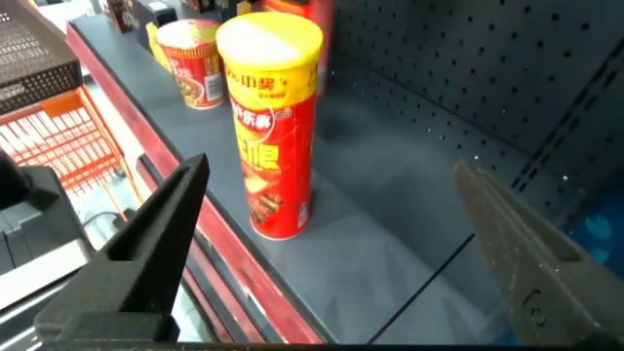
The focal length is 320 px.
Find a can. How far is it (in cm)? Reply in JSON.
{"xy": [187, 35], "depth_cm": 44.5}
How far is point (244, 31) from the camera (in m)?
0.213
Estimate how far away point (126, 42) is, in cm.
63.6
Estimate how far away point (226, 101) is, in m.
0.503
